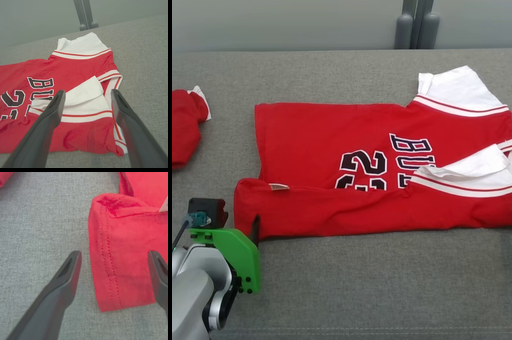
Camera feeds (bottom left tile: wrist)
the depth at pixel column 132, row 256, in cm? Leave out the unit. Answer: 12.6
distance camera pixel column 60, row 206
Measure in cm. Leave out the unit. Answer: 18.1
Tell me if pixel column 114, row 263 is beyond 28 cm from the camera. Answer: No.
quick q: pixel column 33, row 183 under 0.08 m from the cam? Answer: No.
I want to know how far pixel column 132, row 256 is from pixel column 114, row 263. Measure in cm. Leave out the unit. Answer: 1.4
